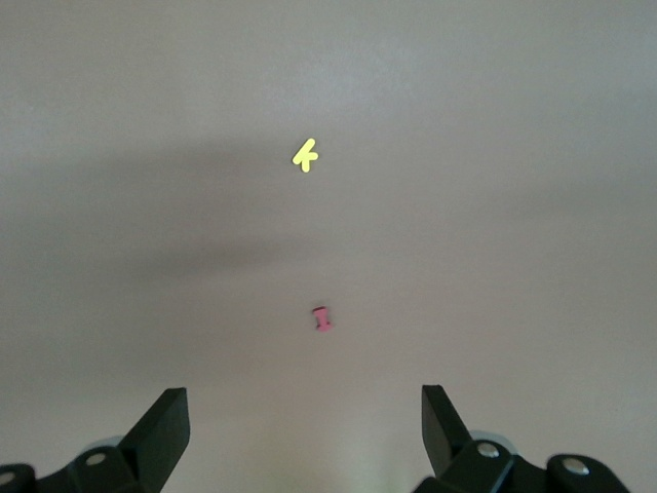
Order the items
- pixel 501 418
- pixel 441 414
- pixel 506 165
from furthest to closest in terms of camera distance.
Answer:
pixel 501 418, pixel 506 165, pixel 441 414

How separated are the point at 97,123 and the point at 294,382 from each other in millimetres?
389

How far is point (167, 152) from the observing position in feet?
1.40

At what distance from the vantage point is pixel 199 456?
0.56m

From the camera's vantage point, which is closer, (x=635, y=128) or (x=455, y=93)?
(x=455, y=93)

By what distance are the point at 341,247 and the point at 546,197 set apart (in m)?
0.27

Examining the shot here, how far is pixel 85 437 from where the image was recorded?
1.716ft

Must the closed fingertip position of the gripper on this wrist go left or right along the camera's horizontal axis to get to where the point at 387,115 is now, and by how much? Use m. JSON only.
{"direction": "right", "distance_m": 0.075}

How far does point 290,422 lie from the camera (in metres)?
0.56

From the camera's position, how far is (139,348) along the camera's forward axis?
49.4 cm

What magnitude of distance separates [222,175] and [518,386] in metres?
0.52

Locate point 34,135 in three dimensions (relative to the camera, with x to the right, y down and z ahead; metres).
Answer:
(-0.306, -0.117, 0.406)

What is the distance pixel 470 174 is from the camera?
47.9cm

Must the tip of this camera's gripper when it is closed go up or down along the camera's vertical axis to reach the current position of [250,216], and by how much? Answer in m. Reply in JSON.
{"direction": "up", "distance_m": 0.097}

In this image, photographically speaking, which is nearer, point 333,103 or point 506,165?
point 333,103

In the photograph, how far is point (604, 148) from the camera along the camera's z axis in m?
0.49

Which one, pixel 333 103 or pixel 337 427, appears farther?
pixel 337 427

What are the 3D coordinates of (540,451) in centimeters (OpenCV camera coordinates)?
(34.3, 33.2, 64.3)

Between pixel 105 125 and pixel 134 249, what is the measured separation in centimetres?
13.6

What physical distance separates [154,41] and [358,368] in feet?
1.49

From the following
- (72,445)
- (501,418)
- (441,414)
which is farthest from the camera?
(501,418)

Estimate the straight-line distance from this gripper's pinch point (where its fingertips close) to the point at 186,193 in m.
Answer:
0.34

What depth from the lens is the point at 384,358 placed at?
54.5 centimetres

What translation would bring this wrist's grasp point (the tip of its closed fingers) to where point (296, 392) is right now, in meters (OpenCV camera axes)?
(-0.037, 0.139, 0.380)

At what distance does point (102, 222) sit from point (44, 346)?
178mm

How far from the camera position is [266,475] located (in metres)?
0.58

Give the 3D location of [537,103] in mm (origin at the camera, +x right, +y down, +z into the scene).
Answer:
(243, -170, 463)
